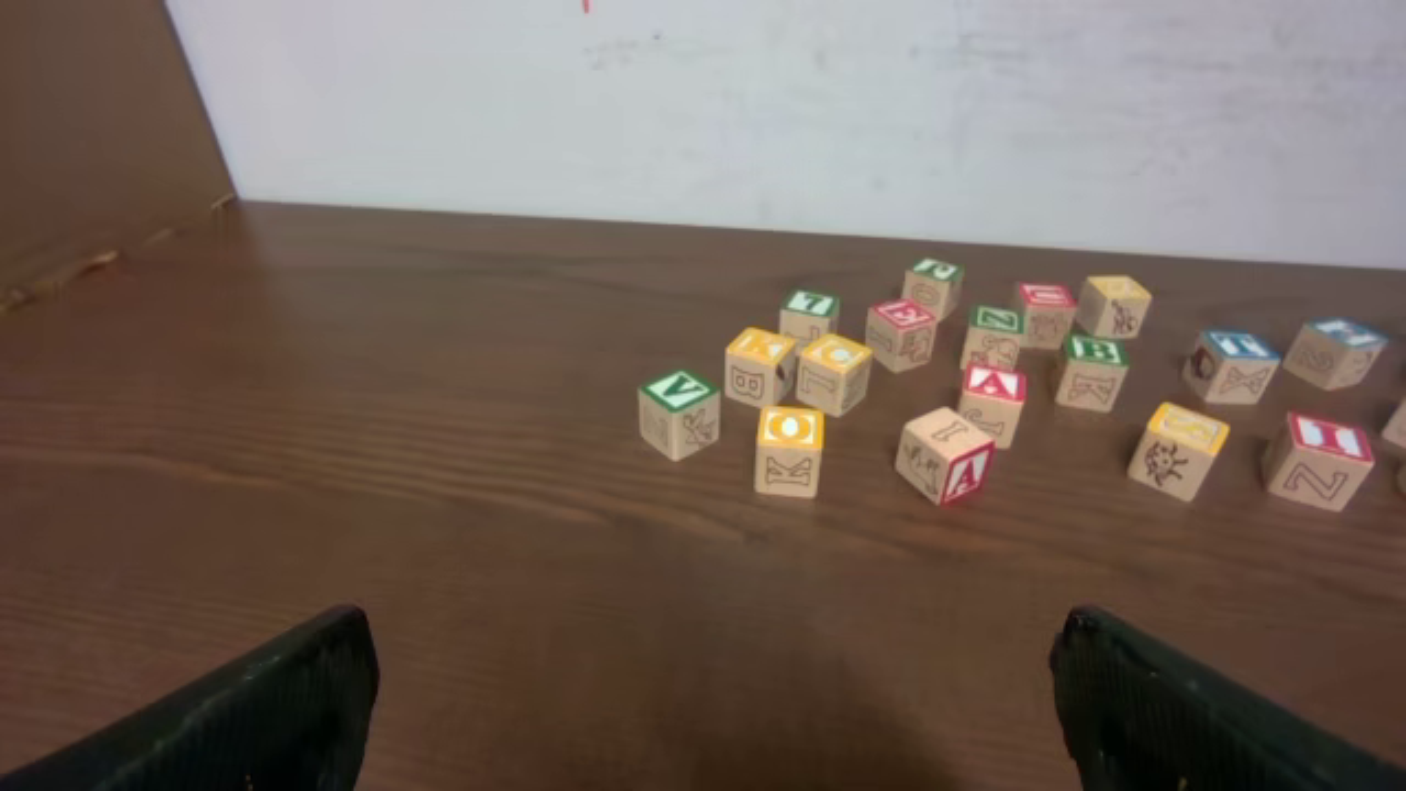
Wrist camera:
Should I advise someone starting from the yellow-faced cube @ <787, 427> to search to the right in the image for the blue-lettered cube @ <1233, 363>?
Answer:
yes
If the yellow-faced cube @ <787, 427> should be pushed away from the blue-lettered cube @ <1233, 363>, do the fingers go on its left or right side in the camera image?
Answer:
right
